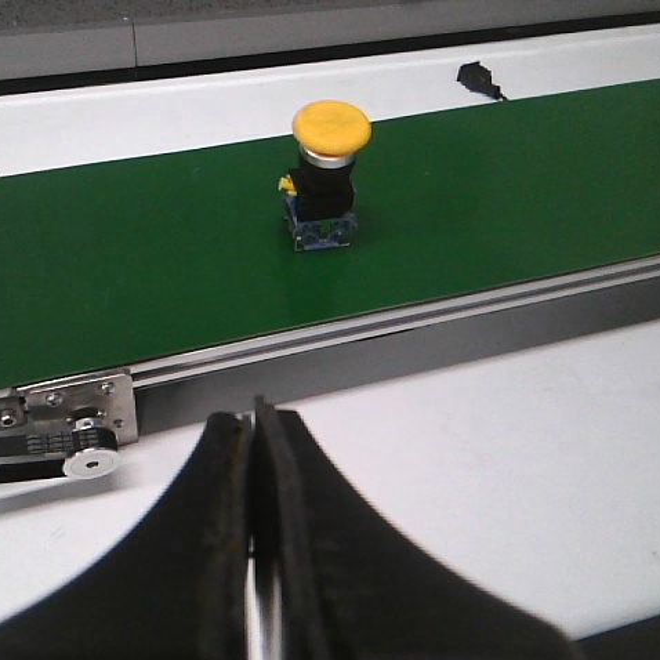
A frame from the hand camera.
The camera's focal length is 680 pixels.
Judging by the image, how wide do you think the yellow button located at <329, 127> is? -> roughly 0.038 m
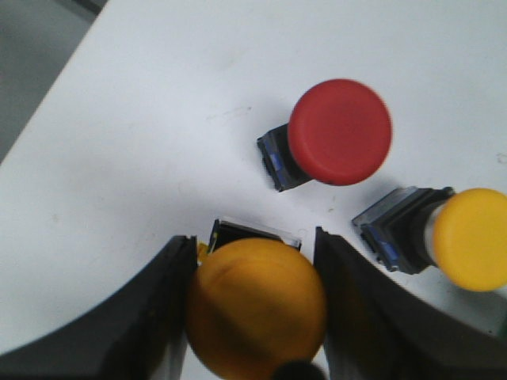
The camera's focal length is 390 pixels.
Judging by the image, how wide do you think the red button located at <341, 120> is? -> roughly 0.036 m
